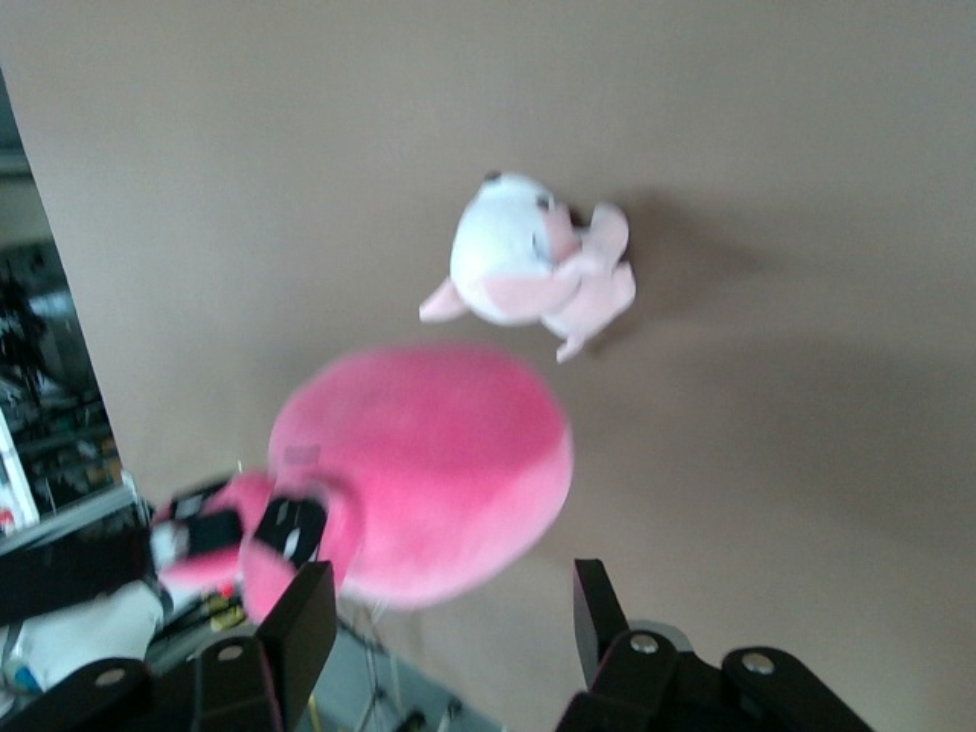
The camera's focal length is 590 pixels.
Query: State the distance between the gripper fingertips and the pink toy located at (421, 458).
A: 4 inches B: 2 inches C: 1 inch D: 6 inches
Result: D
